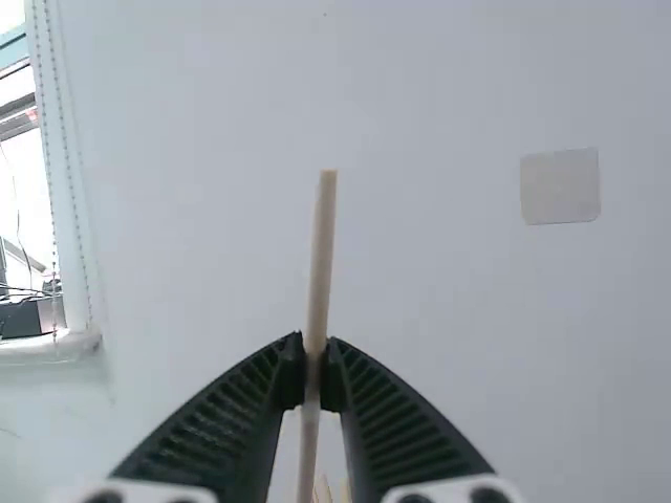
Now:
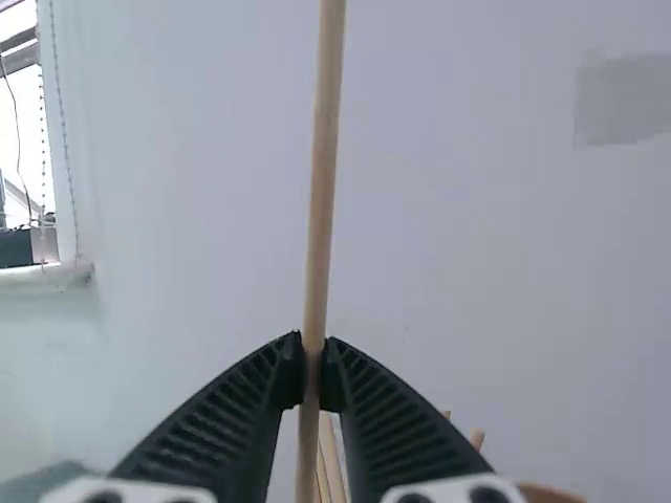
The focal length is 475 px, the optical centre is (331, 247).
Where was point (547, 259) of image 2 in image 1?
[503, 304]
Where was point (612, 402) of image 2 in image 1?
[568, 423]
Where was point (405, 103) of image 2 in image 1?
[373, 175]
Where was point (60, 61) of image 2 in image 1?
[58, 139]
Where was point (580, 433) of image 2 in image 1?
[544, 451]
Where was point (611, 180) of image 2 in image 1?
[549, 238]
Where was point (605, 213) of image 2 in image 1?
[547, 264]
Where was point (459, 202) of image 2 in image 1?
[426, 258]
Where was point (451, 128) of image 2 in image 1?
[414, 196]
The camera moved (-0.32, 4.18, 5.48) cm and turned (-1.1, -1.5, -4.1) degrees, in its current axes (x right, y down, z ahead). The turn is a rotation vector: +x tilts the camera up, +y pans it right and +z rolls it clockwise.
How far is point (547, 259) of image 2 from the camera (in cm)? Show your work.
Match in image 1: (503, 304)
Lens distortion: small
Without the rotation = (503, 304) rotated by (1.1, 1.5, 4.1) degrees = (513, 308)
Shift in y = 308 - 259 = 49 px
Pixels from centre = 308 - 247 = 61 px
Depth = (focal length × move down - pixels from centre × move ahead) / shift = (475 × 4.18 - 61 × 5.48) / 49 = (1985.5 - 334.28) / 49 = 1651.22 / 49 = 33.7 cm
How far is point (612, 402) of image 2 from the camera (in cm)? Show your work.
Match in image 1: (568, 423)
Lens distortion: small
Without the rotation = (568, 423) rotated by (1.1, 1.5, 4.1) degrees = (569, 432)
Shift in x = 569 - 612 = -43 px
Pixels from centre = 569 - 331 = 238 px
Depth = (focal length × move right - pixels from centre × move ahead) / shift = (475 × (-0.32) - 238 × 5.48) / (-43) = (-152 - 1304.24) / (-43) = -1456.24 / (-43) = 33.9 cm
